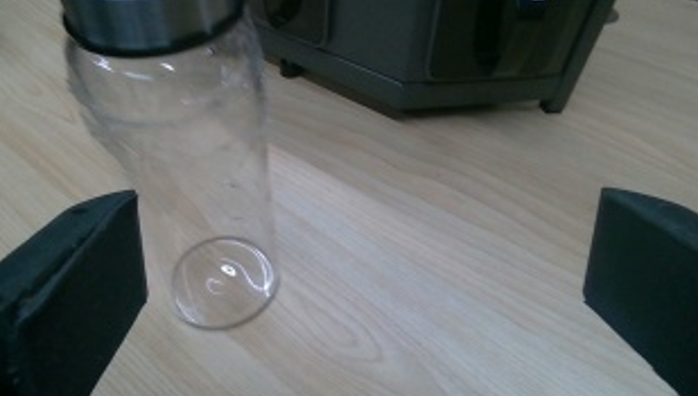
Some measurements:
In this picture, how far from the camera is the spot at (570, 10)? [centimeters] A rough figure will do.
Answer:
29 cm
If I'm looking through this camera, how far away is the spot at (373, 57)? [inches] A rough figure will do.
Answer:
12 in
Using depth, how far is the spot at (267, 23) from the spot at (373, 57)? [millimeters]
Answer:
82 mm
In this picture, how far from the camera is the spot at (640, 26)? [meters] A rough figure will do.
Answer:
0.44 m
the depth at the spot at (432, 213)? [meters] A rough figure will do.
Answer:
0.29 m
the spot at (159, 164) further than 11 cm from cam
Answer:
yes
